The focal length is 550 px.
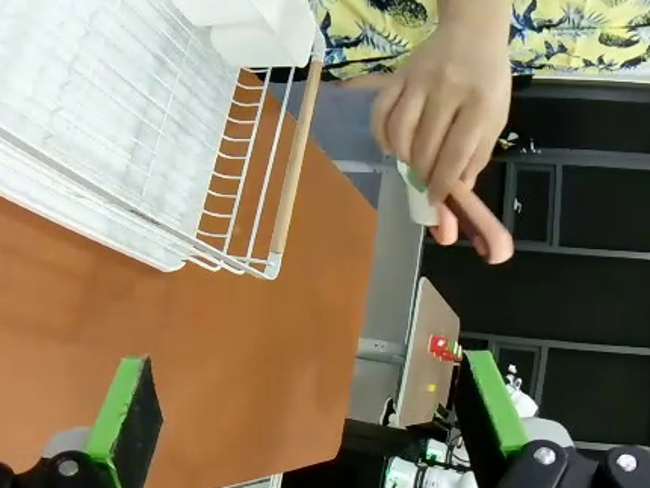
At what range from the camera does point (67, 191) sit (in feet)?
1.51

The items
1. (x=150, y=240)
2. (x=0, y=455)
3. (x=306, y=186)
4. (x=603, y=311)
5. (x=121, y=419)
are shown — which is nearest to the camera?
(x=121, y=419)

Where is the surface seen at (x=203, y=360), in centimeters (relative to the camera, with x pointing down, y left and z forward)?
(15.2, 15.7, 69.0)

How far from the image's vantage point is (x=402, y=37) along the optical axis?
0.81 meters

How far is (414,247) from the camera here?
17.596 feet

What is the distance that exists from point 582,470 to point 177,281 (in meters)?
0.57

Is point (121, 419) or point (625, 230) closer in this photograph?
point (121, 419)

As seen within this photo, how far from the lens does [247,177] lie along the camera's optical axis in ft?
2.48

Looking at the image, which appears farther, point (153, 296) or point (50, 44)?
point (153, 296)

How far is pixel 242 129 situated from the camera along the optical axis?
2.410 feet

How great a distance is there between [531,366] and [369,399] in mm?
1852

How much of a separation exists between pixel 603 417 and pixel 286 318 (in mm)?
4539

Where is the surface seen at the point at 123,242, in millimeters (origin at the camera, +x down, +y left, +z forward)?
(0, 206, 536)

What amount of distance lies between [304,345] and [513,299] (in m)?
4.43

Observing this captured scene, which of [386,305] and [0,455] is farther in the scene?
[386,305]

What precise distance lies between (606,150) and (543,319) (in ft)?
5.97

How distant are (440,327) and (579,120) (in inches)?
149.29

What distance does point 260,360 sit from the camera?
832mm

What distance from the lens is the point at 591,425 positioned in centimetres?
437.4

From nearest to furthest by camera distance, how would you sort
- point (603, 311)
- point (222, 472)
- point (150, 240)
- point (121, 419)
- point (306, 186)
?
point (121, 419), point (150, 240), point (222, 472), point (306, 186), point (603, 311)

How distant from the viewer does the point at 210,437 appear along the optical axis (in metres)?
0.71

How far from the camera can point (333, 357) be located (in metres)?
1.12

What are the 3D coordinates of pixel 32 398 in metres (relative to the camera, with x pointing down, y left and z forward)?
(0.142, 0.261, 0.433)
